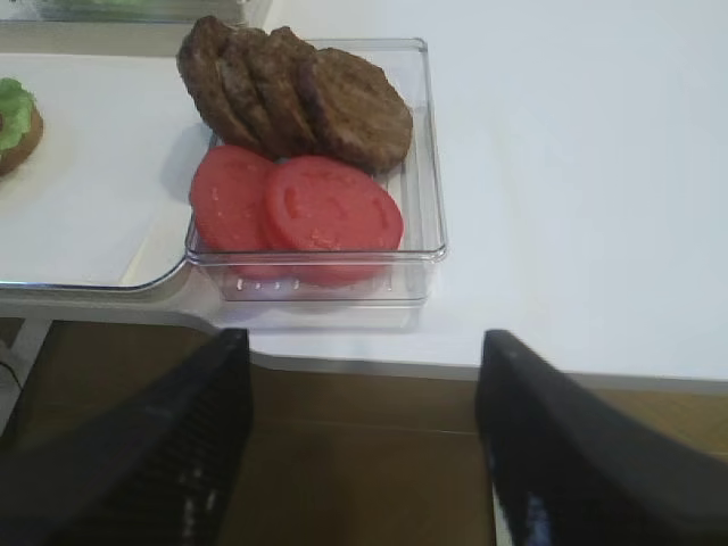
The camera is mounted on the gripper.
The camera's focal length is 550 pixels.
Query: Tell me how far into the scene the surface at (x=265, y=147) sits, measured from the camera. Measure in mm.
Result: That's 340 mm.
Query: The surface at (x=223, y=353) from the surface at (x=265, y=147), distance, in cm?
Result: 25.3 cm
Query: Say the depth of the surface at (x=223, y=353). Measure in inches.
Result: Maybe 4.1 in.
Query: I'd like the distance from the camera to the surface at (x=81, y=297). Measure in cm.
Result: Maybe 30.1 cm.
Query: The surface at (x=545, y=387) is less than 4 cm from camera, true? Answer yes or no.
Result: no
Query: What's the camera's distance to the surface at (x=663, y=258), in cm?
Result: 33.5 cm or so.
